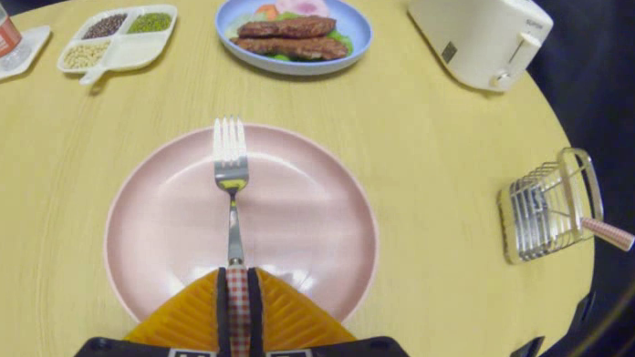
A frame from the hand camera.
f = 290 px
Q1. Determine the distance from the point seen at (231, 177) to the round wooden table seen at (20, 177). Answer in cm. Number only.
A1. 25.0

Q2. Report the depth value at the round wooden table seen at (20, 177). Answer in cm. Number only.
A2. 18.7

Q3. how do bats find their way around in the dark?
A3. most of them use echolocation, making high-pitched calls and listening for the echoes.

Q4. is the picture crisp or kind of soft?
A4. a bit soft and grainy

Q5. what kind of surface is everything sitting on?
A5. a light yellowish wood-look tabletop

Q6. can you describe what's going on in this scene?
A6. a gripper with orange fingers is holding a fork with a checkered handle over a pink plate on a table. behind it there's a blue dish with browned meat and vegetables, plus a white divided dish of what look like beans or grains. a white toaster-like appliance and a wire basket sit over on the right.

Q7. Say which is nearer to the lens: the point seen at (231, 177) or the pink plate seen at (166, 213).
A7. point seen at (231, 177)

